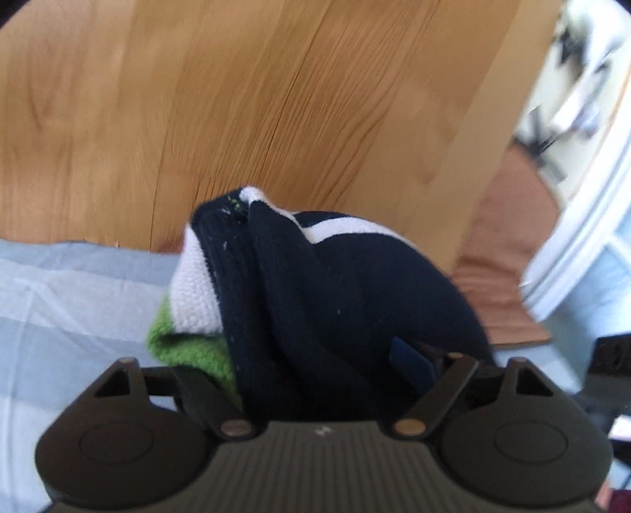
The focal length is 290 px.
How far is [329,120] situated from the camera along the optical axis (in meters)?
0.241

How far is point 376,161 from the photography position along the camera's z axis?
28.1 centimetres

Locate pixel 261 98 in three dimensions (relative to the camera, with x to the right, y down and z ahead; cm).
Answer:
(-5.0, -14.3, 21.0)

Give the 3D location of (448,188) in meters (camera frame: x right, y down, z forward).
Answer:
(0.154, -0.100, 0.323)

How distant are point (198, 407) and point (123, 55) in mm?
247

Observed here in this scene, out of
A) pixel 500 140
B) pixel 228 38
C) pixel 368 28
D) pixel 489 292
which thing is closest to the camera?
pixel 228 38

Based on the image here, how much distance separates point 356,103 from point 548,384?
25.6cm

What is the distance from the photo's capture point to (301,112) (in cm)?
22.8

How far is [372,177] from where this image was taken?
29.3cm

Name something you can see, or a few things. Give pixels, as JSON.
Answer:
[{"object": "knit garment", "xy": [347, 300]}]

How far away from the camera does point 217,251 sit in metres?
0.101

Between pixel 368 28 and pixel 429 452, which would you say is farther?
pixel 368 28

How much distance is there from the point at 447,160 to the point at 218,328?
1.024ft

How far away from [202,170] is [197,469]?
9.55 inches

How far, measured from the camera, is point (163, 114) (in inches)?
7.46

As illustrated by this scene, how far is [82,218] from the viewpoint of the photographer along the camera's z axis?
208 mm

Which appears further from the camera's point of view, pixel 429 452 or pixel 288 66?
pixel 288 66

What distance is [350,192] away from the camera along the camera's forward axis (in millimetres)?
296
